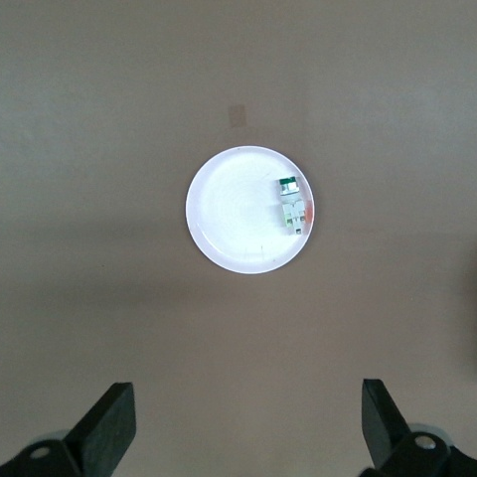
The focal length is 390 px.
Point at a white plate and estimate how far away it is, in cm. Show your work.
Location: (238, 228)
Opposite edges: (186, 210), (313, 210)
Size in pixels = 313 - 186 = 127 px
Real size ~ 18.5 cm
Distance from the camera = focal length * real size / size in pixels = 390 * 18.5 / 127 = 56.8 cm
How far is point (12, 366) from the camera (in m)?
0.613
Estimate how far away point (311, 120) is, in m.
0.548
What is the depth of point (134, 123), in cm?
54.3
